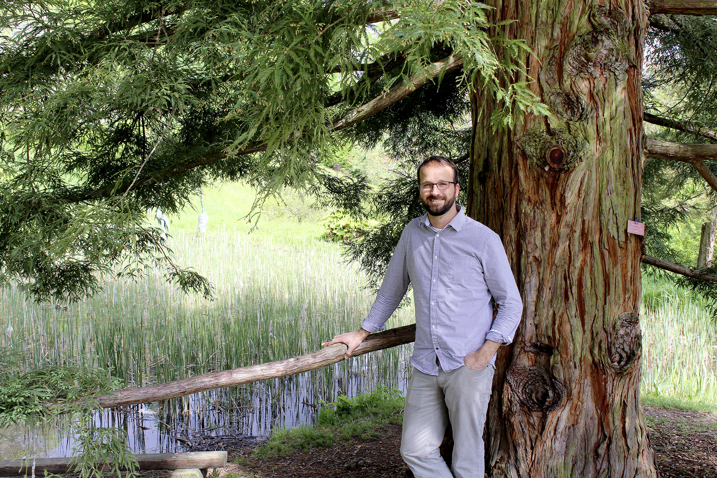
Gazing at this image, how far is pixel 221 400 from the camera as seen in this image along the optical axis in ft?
17.6

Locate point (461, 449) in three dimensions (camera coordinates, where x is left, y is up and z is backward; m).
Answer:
(-0.42, -0.87, -2.23)

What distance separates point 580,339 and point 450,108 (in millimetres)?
2610

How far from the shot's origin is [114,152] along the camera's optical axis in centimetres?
334

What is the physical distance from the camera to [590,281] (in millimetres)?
2361

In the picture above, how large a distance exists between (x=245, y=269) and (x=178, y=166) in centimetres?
633

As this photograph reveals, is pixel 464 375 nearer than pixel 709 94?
Yes

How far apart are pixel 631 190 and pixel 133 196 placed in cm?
259

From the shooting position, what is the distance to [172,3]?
2350mm

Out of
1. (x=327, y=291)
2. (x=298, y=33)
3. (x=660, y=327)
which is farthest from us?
(x=327, y=291)

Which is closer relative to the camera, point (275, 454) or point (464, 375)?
point (464, 375)

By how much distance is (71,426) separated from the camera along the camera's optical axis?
206cm

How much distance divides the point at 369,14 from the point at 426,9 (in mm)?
272

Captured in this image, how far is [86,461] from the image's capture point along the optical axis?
207 cm

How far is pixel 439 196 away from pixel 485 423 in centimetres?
112

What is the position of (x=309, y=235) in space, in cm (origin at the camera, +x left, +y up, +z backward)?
(130, 8, -1441)

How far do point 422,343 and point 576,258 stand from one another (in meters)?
0.77

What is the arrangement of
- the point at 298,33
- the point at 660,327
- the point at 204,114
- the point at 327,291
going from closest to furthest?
the point at 298,33 → the point at 204,114 → the point at 660,327 → the point at 327,291

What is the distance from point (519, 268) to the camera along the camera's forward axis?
8.05 ft

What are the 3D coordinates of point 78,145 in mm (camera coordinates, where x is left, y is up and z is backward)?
(1672, 556, -3219)

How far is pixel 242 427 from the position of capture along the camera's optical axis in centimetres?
501

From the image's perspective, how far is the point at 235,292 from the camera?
25.8 ft

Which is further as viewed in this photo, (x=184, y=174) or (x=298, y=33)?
(x=184, y=174)
